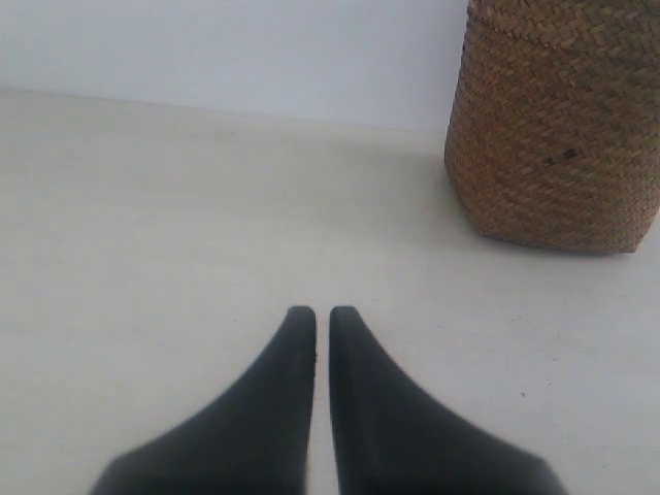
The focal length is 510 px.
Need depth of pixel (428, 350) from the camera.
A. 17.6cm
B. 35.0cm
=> B.
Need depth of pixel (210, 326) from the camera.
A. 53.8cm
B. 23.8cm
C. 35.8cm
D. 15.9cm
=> C.
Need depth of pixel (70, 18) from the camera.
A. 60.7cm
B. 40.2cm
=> A.
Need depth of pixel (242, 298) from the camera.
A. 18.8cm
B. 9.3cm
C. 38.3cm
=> C.
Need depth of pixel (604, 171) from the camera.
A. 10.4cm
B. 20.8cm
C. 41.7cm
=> C.
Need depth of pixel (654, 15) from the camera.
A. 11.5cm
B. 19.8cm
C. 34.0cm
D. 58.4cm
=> C.
